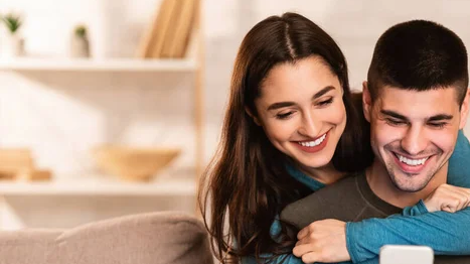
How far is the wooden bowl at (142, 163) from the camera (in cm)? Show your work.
Opposite edges: (92, 150), (179, 155)
Actual span ~ 37.1 cm
Span in the image = sqrt((179 - 92)**2 + (155 - 150)**2) = 87 px
Focal length ~ 760 px
Depth = focal length * actual span / span in the image = 760 * 37.1 / 87 = 324.1 cm
